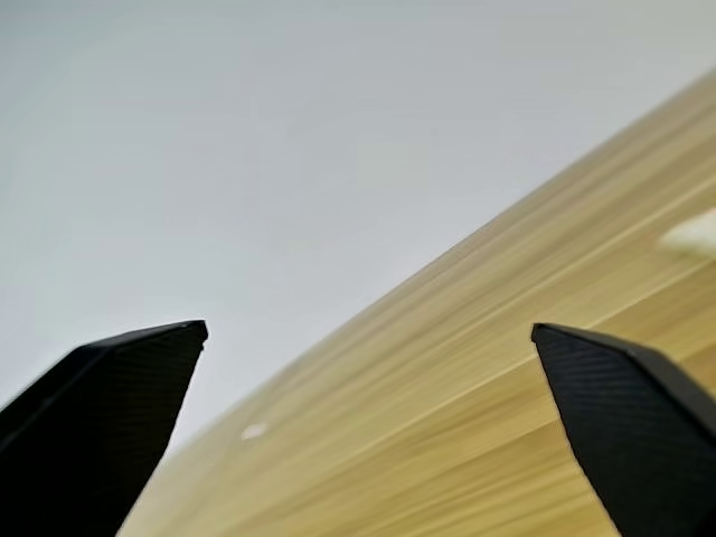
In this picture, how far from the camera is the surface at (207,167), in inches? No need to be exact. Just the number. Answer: 23
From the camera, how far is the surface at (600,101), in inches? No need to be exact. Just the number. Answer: 20
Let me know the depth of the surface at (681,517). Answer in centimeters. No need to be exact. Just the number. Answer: 5
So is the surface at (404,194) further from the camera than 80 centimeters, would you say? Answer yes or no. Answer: No
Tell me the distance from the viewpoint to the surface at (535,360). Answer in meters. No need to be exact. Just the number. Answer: 0.26
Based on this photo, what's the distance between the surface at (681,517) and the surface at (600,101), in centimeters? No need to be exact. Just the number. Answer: 65
